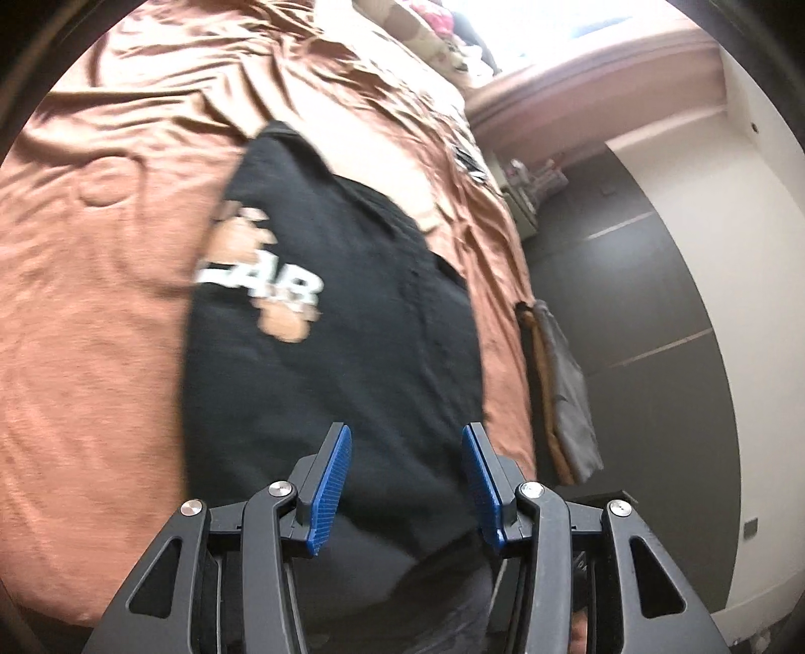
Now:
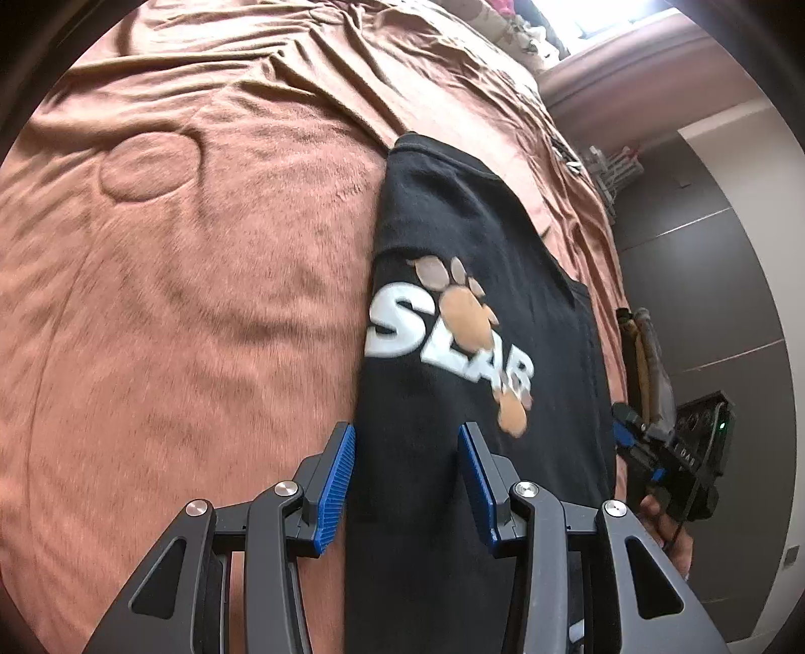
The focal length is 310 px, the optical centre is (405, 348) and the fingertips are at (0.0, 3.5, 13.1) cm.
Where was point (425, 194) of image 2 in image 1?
[306, 199]
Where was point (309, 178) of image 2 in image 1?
[214, 193]
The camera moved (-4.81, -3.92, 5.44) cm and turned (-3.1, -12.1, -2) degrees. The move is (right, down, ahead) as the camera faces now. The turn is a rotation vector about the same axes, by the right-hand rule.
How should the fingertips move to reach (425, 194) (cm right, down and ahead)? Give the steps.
In image 1: (306, 199)
Lens distortion: too large to triangulate
Depth by eye ≈ 16.4 cm
Right of the camera ≈ 1.2 cm
Down from the camera ≈ -9.0 cm
Offset = (right, down, depth) − fingertips = (1.2, -9.0, 16.4) − (0.0, 3.5, 13.1) = (1.2, -12.5, 3.3) cm
Would the fingertips close on that exact spot? no
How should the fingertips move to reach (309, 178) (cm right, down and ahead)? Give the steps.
In image 1: (214, 193)
Lens distortion: too large to triangulate
Depth by eye ≈ 14.5 cm
Right of the camera ≈ -5.2 cm
Down from the camera ≈ -9.3 cm
Offset = (right, down, depth) − fingertips = (-5.2, -9.3, 14.5) − (0.0, 3.5, 13.1) = (-5.2, -12.8, 1.4) cm
Would the fingertips close on that exact spot? no
